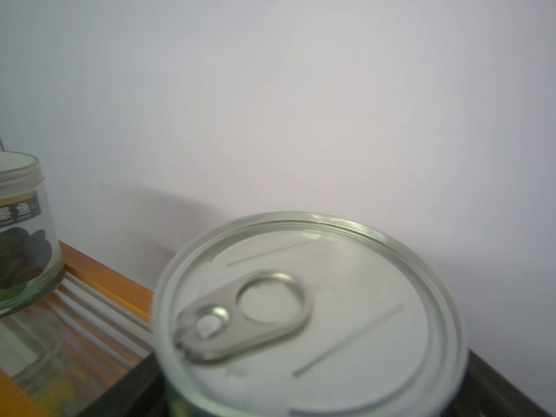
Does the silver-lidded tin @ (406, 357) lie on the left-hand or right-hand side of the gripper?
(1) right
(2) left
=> (1)
